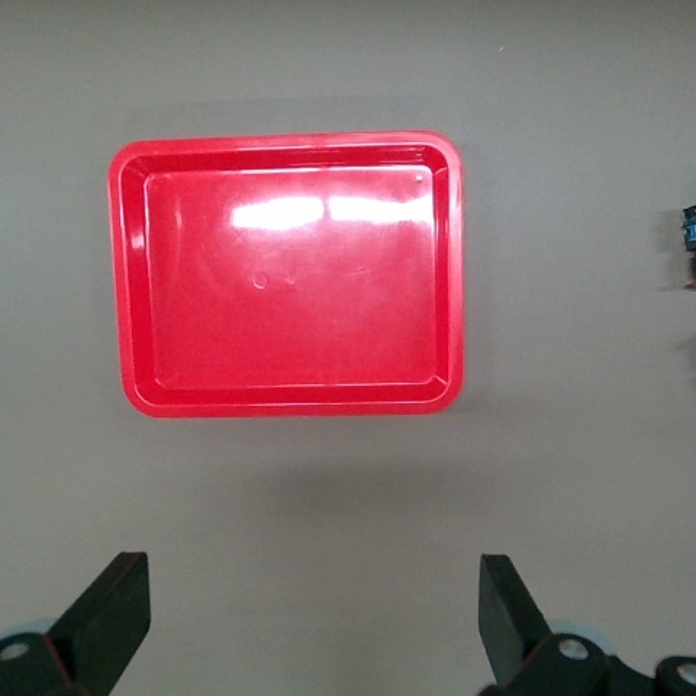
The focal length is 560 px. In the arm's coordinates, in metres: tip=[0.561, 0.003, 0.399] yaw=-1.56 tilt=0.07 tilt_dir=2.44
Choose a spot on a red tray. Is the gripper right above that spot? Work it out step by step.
Red tray: at (290, 264)
Going straight down, the gripper lands at: (360, 358)
Error right in the image ≈ -0.067 m
Error up in the image ≈ 0.094 m
Image right, in the arm's axes = (cos(yaw), sin(yaw)) = (cos(-1.56), sin(-1.56)) = (0.011, -1.000)
Image up, in the arm's axes = (-sin(yaw), cos(yaw)) = (1.000, 0.011)
Move = error right * image right + error up * image up = -0.067 * (0.011, -1.000) + 0.094 * (1.000, 0.011) = (0.093, 0.068) m
New position = tip + move = (0.561, 0.003) + (0.093, 0.068) = (0.654, 0.071) m
Distance to move = sqrt(0.093^2 + 0.068^2) = 0.115 m
Lined up (within 0.02 m)? 0.115 >= 0.02, so no
